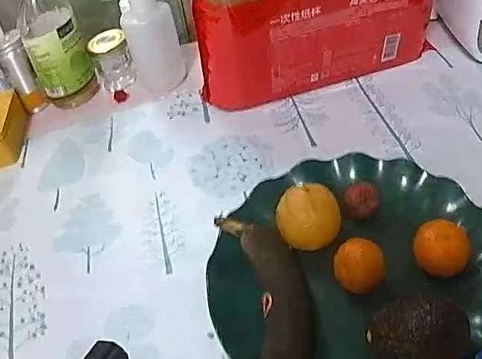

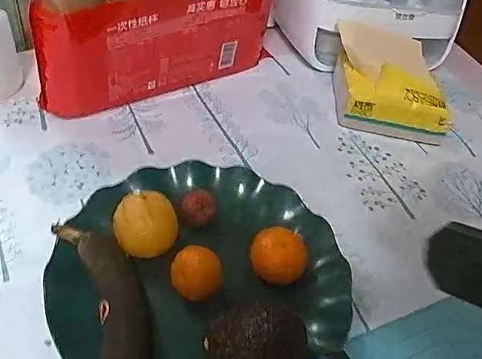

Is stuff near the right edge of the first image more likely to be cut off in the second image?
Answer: No.
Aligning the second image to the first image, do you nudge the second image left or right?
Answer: Right.
